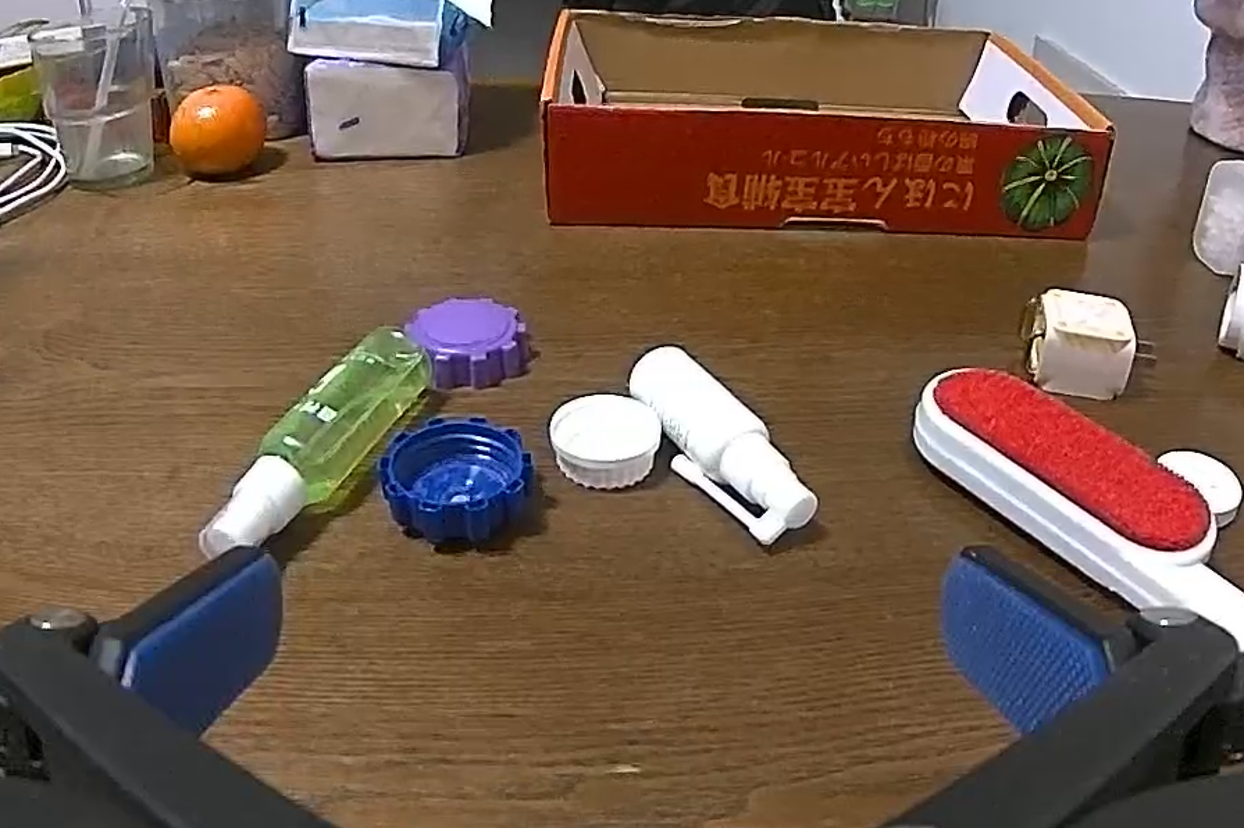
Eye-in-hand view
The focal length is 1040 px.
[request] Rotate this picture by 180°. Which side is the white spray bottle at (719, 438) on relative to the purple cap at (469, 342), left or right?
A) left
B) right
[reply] A) left
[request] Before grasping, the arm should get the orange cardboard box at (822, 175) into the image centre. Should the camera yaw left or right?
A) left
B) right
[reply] B) right
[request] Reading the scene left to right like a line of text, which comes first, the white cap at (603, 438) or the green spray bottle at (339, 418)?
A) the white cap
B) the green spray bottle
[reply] B) the green spray bottle
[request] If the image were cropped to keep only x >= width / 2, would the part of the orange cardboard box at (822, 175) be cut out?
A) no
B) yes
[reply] A) no
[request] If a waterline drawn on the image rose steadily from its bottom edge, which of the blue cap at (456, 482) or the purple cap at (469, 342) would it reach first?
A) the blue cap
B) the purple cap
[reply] A) the blue cap
